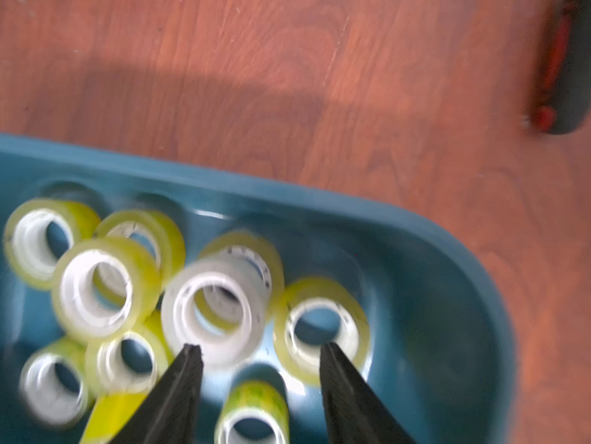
Q: Can you tell how far the pale roll at (215, 312) is from the camera? Give it in centimetres.
A: 12.2 centimeters.
Q: Tell me how far into the scene the surface at (197, 241) sits, measured from the camera. Give it in centimetres.
A: 13.7 centimeters.
Q: hey which is further back, the surface at (427, 260) or the surface at (92, 383)
A: The surface at (92, 383).
Q: Find the depth of the surface at (251, 231). Give it in centimetres.
A: 13.8 centimeters.
Q: Quick one: depth of the surface at (60, 128)? Give it in centimetres.
A: 13.1 centimeters.
Q: Say how far the pale roll at (215, 312) is from the surface at (197, 241). Give it in centimetres.
A: 3.8 centimeters.
Q: distance from camera to the surface at (133, 63)? Give it in centimetres.
A: 13.2 centimeters.
Q: For this image, is the surface at (501, 184) less than 20 centimeters away from the camera? Write 1 for yes and 0 for no.
A: 1
